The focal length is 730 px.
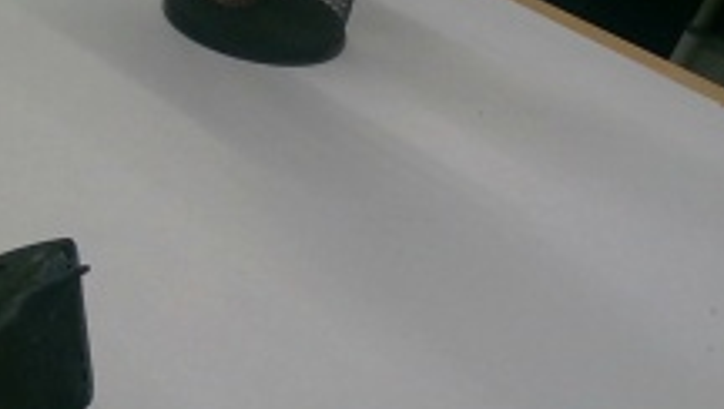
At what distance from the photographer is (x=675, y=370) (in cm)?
21.3

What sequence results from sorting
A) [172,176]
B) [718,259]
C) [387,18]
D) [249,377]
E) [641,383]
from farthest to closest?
[387,18]
[718,259]
[172,176]
[641,383]
[249,377]

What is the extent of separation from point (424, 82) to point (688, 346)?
16.3 centimetres

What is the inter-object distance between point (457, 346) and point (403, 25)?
22.6cm

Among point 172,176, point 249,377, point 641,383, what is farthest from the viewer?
point 172,176

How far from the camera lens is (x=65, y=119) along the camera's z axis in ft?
0.78

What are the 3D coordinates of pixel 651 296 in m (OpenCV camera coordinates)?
(0.096, 0.031, 0.240)

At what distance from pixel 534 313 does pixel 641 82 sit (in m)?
0.24

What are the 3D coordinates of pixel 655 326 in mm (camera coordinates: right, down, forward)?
(92, 39, 228)

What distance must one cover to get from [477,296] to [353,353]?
0.05 metres

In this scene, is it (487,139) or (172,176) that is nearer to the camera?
(172,176)

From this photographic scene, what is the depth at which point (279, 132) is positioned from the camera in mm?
265

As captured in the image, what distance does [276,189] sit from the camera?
0.24 m

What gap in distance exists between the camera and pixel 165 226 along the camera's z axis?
208 mm

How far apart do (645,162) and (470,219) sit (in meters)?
0.12

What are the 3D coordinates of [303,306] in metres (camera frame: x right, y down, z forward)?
(-0.016, 0.028, 0.196)

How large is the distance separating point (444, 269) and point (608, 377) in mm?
56

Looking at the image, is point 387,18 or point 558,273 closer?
point 558,273

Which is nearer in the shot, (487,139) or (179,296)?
(179,296)

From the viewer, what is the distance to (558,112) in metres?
0.34

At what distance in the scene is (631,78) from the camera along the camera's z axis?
1.326 feet

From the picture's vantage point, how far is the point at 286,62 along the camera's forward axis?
0.31 meters

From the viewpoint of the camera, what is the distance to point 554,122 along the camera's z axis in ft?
1.09
